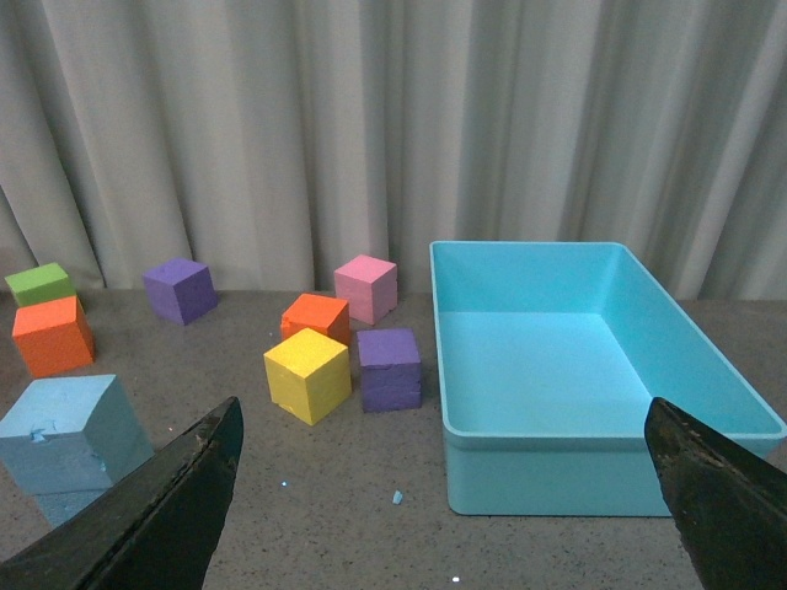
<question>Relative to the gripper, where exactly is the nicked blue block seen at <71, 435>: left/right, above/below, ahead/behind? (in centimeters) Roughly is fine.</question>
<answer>21 left; 16 down; 15 forward</answer>
